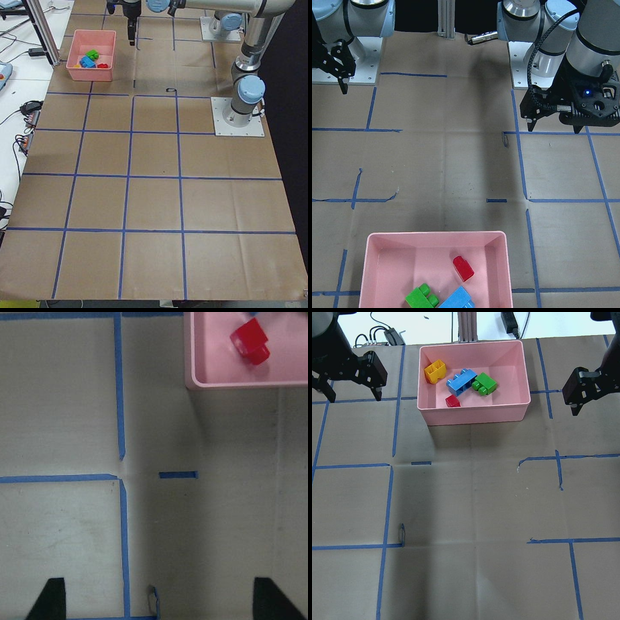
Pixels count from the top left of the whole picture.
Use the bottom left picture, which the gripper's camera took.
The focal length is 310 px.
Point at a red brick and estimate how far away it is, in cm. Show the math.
Location: (249, 340)
Opposite edges: (241, 326), (264, 361)
Size in the image = sqrt((264 - 241)^2 + (361 - 326)^2) = 42 px
Physical size: about 5.9 cm
Distance = focal length * physical size / size in the image = 310 * 5.9 / 42 = 43.5 cm
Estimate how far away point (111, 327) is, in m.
0.45
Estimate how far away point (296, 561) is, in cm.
50.0
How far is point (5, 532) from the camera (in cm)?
48.8
